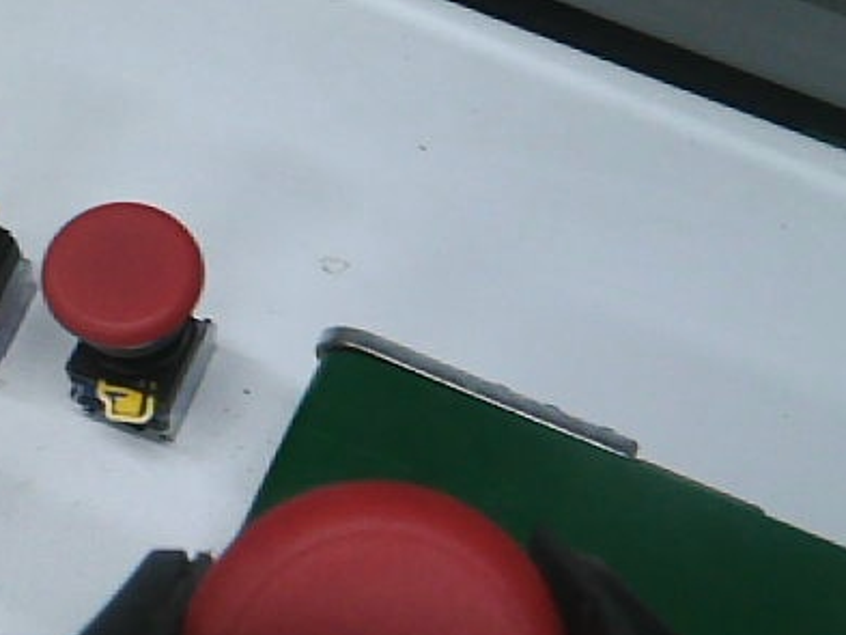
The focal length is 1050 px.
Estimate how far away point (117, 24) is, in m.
0.367
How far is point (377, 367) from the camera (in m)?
0.252
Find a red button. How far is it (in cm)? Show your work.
Position in the image: (121, 265)
Opposite edges: (44, 275), (203, 275)
Size in the image = 203 − 44 = 159 px
Actual size ≈ 3.7 cm
Depth = focal length × actual size / size in the image = 1050 × 3.7 / 159 = 24.4 cm
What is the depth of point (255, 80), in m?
0.364
